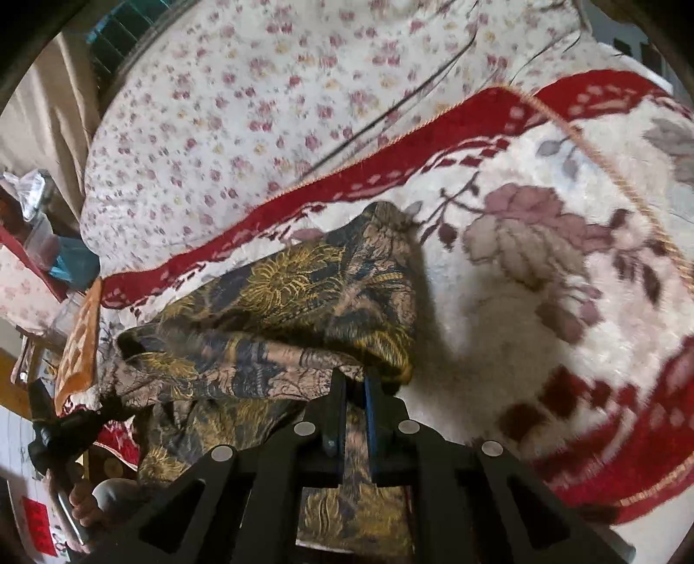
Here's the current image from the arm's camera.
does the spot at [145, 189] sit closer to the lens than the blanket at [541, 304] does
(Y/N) N
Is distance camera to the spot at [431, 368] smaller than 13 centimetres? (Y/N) N
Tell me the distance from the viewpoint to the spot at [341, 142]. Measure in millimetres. Maybe 390 millimetres.
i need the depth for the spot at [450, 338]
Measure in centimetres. It's 17.4 centimetres away.
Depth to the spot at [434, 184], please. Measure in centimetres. Estimated at 26.9 centimetres.
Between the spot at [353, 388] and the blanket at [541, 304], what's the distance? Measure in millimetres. The distance is about 140 millimetres.
